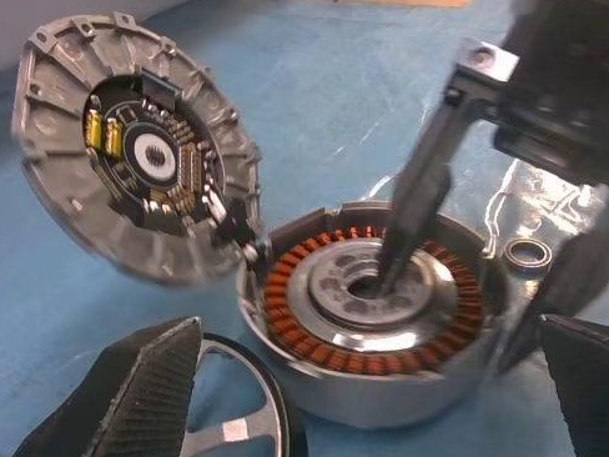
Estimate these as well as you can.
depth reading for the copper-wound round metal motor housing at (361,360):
14.8 centimeters.
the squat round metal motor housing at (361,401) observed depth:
14.5 centimeters.
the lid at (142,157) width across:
9.2 centimeters.
